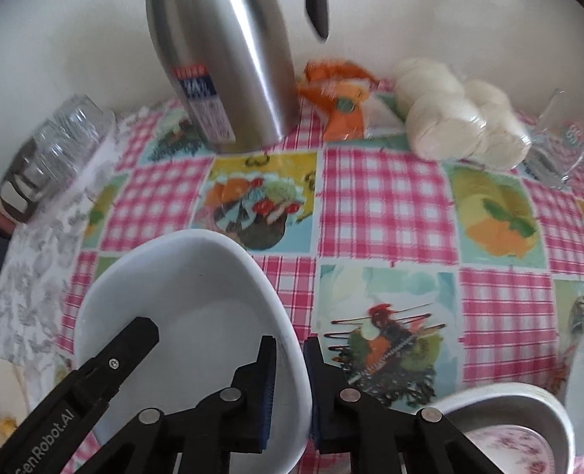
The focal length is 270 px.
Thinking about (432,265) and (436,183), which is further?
(436,183)

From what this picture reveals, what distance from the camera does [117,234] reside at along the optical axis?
257 mm

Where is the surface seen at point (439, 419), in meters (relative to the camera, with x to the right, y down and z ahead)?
(0.045, 0.052, 0.055)

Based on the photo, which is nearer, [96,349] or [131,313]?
[96,349]

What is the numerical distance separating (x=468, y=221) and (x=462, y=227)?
12mm

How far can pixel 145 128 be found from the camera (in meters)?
0.352

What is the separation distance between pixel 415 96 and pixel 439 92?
26 mm

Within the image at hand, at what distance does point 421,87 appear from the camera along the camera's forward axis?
8.38 inches

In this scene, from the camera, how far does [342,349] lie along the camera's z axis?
17.7cm

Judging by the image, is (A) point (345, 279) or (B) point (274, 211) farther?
(B) point (274, 211)

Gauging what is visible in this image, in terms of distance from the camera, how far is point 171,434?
5.5cm

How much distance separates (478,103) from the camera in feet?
0.659

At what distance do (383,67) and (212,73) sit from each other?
0.970 ft

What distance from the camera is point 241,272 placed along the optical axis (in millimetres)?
110

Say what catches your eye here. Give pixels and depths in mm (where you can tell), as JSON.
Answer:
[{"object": "clear mug", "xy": [562, 142]}, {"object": "steel thermos jug", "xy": [230, 56], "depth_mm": 185}]

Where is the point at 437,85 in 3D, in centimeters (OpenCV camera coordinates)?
(14.3, -15.6, 20.4)

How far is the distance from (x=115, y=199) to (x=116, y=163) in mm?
84

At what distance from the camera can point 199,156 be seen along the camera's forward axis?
294mm
